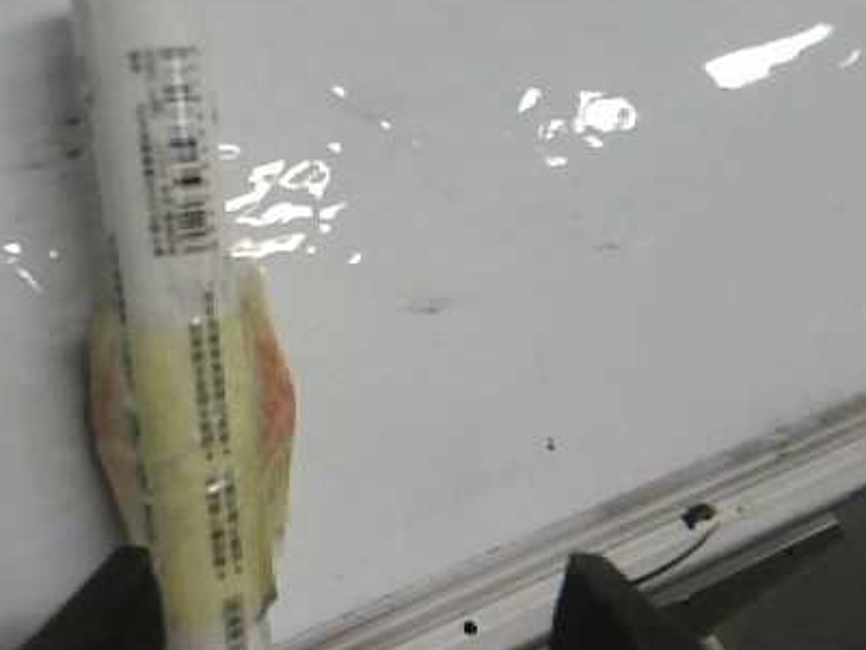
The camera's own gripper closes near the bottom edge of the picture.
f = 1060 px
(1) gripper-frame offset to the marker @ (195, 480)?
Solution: left: 0.9 inches, up: 0.0 inches, forward: 1.3 inches
